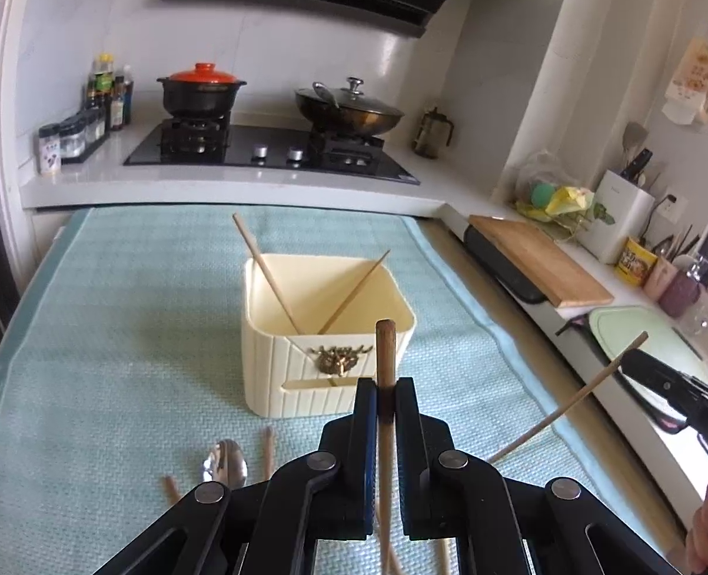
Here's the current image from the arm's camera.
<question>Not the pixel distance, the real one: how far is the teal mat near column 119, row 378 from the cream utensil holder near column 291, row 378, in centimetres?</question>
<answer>around 21.5 centimetres</answer>
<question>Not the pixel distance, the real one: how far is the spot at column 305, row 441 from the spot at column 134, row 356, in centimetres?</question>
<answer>around 23.1 centimetres</answer>
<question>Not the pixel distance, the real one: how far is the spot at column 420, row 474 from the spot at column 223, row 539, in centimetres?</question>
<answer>around 4.5 centimetres</answer>
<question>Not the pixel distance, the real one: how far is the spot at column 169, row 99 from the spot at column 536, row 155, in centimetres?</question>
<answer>around 105.1 centimetres</answer>
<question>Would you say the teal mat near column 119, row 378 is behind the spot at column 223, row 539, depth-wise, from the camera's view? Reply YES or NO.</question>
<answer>YES</answer>
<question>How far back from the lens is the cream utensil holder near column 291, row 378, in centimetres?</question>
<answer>around 33.0 centimetres</answer>
